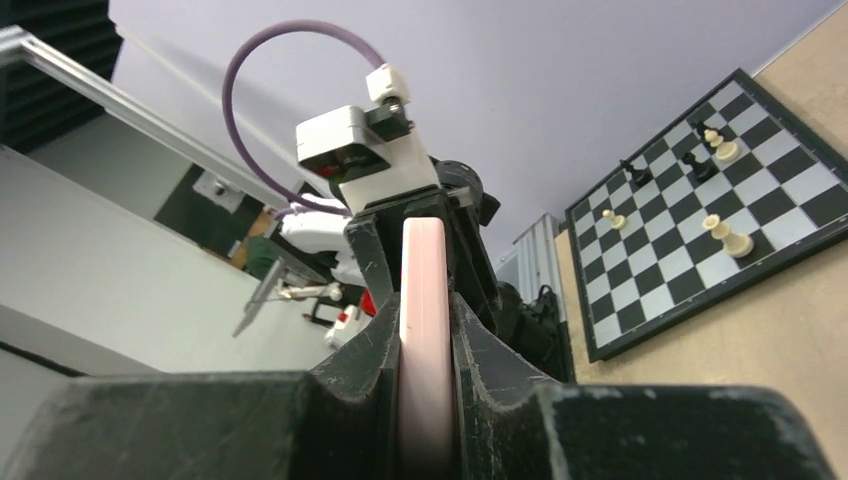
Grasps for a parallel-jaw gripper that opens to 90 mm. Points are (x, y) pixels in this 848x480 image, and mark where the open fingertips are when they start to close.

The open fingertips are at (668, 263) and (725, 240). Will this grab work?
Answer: No

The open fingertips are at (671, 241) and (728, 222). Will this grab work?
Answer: No

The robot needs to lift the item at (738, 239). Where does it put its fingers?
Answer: [[715, 251], [745, 226]]

